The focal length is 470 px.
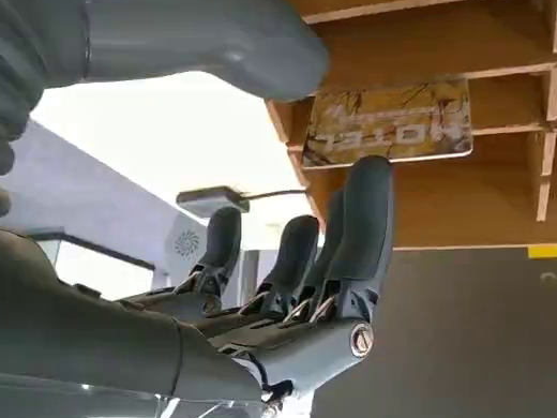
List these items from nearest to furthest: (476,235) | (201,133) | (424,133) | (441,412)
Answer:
(424,133)
(476,235)
(441,412)
(201,133)

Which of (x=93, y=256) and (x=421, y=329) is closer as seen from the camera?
(x=421, y=329)

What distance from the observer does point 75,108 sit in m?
0.397

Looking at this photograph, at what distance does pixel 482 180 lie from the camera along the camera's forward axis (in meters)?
0.212

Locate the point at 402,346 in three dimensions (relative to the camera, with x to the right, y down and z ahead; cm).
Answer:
(8.4, 9.3, 30.3)

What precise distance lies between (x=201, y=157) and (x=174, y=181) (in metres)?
0.078

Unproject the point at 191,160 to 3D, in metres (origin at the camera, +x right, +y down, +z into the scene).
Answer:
(-0.085, -0.048, 0.474)

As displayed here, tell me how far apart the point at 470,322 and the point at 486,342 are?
0.057ft

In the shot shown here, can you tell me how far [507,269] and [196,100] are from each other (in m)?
0.262

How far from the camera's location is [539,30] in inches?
5.81

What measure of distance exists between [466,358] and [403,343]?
4.2 cm

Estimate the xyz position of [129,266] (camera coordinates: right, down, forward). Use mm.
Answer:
(-1316, 516, 4256)

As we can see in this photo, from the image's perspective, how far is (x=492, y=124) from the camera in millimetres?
167

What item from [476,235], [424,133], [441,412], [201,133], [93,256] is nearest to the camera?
[424,133]

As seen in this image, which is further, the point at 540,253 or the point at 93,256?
the point at 93,256

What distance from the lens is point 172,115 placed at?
393 millimetres

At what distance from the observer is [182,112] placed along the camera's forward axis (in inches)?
15.22

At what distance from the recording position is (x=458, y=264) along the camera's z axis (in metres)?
0.325

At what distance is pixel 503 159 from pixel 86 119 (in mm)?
341

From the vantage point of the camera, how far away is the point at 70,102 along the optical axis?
1.273ft

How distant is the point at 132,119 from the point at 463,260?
0.292m

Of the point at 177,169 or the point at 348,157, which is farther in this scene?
the point at 177,169

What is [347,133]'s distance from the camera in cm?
15.8
